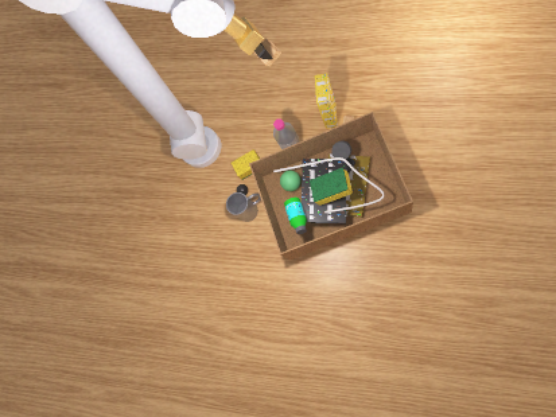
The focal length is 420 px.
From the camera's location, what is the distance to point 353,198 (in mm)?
1271

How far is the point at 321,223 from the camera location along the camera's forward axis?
1301 millimetres

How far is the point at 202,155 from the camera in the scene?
1403 mm

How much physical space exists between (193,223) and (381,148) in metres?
0.663

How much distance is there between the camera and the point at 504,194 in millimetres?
1177

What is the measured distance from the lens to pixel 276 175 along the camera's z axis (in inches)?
54.45

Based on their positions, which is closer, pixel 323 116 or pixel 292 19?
pixel 323 116

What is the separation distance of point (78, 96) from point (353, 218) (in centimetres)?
116.1

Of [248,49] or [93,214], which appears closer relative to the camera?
[248,49]

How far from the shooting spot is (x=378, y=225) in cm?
125.1

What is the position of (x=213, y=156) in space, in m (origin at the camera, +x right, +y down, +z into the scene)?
(-0.212, -0.172, 1.434)

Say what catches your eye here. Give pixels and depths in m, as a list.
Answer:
- box [325,100]: 1.214 m
- bottle [296,214]: 1.198 m
- mug [240,203]: 1.380 m
- sponge [330,186]: 1.180 m

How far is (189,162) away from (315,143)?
44.2cm

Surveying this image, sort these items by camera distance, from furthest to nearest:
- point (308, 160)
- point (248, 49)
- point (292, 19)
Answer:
1. point (292, 19)
2. point (308, 160)
3. point (248, 49)

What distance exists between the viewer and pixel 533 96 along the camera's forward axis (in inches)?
48.26

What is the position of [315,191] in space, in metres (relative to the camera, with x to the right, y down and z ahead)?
(0.110, -0.048, 1.200)

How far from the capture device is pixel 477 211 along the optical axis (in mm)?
1185

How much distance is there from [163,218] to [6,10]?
1235 millimetres
